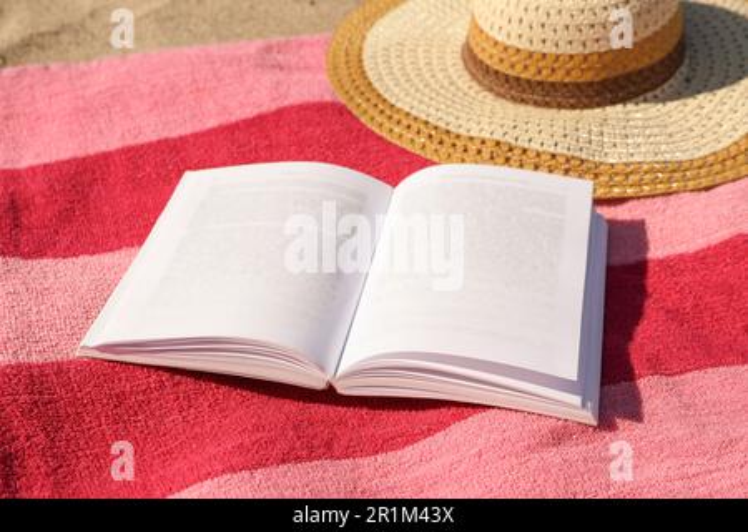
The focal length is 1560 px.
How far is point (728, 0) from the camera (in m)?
1.21
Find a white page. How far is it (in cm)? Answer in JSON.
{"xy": [243, 263], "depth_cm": 92.5}
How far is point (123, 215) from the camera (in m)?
1.06
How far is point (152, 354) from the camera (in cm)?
90.8
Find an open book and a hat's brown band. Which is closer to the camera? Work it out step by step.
Open book: pixel (374, 283), depth ≈ 92.0 cm
Hat's brown band: pixel (570, 88), depth ≈ 108.3 cm
Compare the depths: 92.0 < 108.3
Closer: open book
